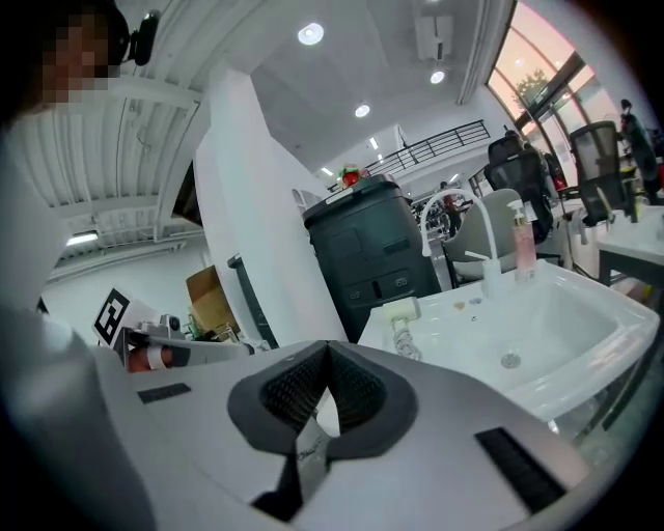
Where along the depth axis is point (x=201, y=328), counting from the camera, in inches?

49.6

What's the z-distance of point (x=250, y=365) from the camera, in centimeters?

6.8

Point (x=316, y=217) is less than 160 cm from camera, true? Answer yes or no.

Yes

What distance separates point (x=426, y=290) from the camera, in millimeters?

663

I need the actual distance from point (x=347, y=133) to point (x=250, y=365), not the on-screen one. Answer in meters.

6.664

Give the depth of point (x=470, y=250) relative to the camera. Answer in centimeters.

58.0

